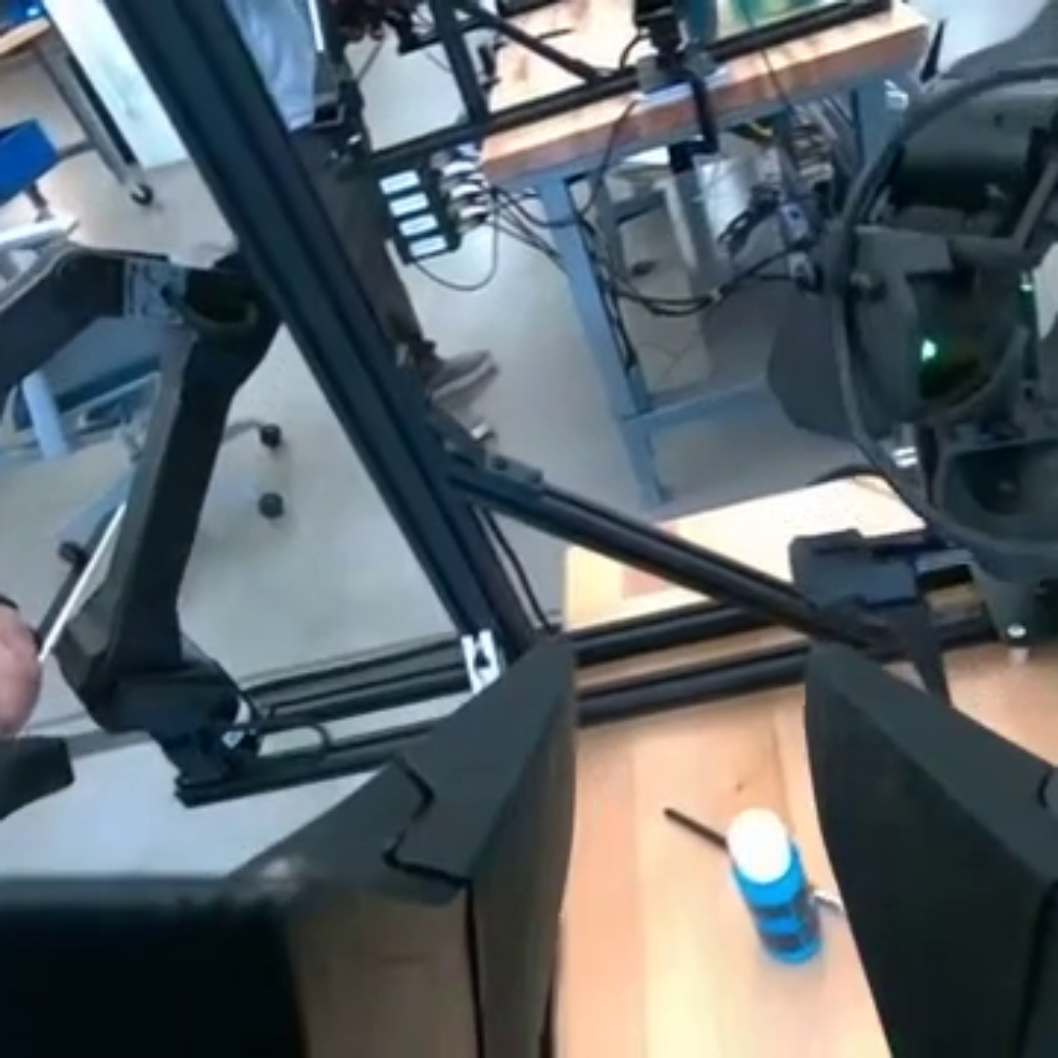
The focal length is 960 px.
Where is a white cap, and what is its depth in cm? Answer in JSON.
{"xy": [756, 833], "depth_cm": 44.6}
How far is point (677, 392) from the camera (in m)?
2.04
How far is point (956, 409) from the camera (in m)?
0.37
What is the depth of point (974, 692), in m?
0.58
